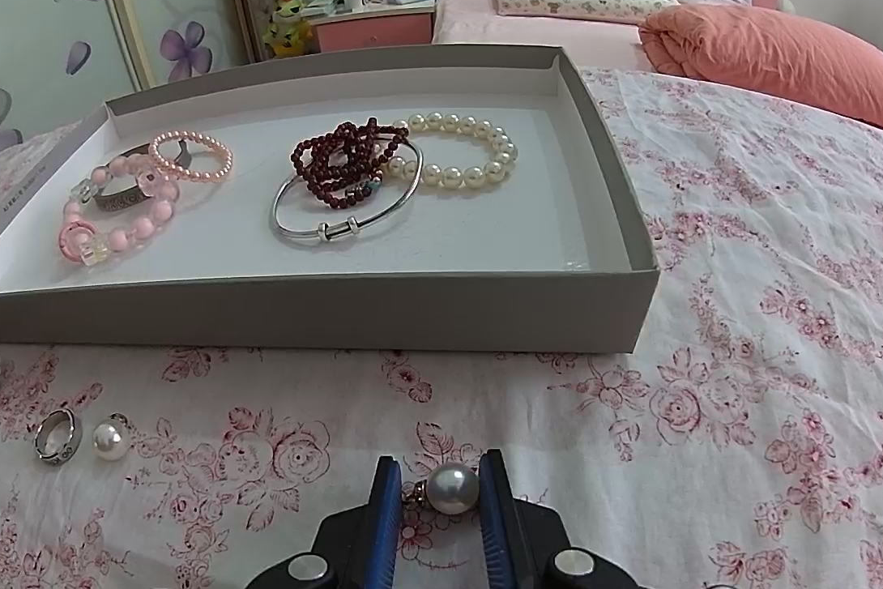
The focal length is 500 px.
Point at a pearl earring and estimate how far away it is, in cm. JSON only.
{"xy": [452, 488], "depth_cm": 11.7}
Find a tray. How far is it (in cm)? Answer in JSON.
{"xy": [296, 306], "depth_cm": 14.0}
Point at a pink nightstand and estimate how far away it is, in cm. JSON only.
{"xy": [373, 27], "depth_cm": 156.8}
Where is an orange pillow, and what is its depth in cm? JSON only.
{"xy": [782, 55], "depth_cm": 74.1}
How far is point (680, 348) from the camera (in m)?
0.152
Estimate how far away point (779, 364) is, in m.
0.144
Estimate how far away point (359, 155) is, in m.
0.219
